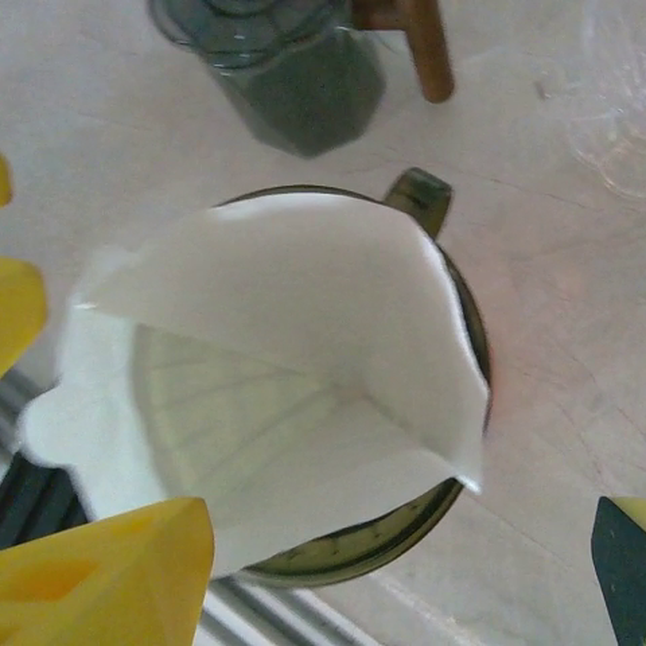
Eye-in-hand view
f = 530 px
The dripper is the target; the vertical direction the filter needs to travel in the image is up.
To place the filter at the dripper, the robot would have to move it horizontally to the right in the image.
